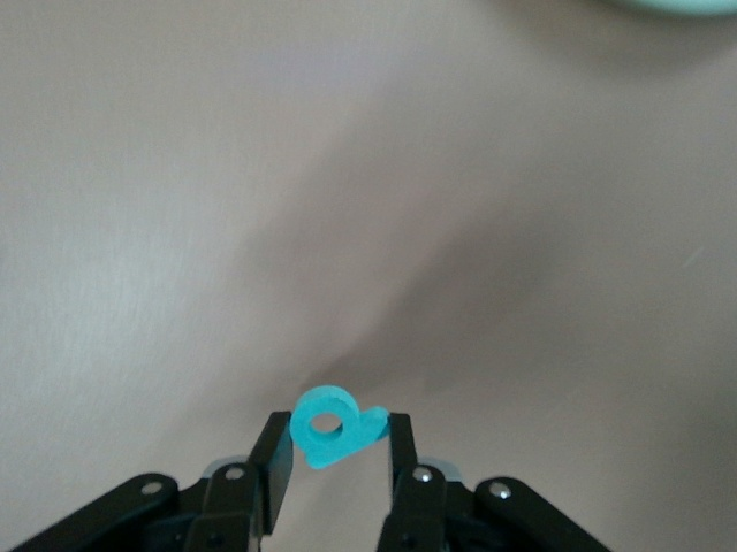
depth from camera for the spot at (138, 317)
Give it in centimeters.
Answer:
18.2 cm
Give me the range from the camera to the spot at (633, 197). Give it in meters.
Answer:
0.208 m
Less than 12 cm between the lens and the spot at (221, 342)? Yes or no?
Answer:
No
